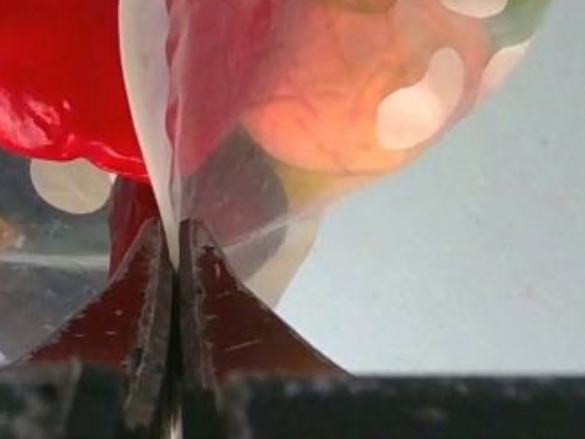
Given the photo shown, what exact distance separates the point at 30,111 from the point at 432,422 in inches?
5.40

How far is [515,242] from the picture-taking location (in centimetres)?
37.0

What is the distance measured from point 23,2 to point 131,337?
0.094 metres

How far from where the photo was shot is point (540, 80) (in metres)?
0.357

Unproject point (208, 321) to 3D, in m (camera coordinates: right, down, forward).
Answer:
(-0.011, 0.012, 0.094)

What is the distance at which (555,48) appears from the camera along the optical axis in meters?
0.353

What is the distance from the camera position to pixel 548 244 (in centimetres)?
36.6

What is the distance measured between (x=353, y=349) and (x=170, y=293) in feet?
0.997

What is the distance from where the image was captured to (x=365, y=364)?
1.312ft

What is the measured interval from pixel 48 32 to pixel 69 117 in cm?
1.8

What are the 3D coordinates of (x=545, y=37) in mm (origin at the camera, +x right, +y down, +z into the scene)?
(112, -82, 354)

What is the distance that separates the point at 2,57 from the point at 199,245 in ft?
0.214

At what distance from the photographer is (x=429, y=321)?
0.387 metres

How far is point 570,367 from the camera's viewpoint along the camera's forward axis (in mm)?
371

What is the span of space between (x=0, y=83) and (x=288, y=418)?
138 millimetres

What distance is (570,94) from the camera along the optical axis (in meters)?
0.354

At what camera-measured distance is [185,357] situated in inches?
3.38

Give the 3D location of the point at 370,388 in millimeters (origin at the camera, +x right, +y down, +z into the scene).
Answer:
(3, 8, 36)
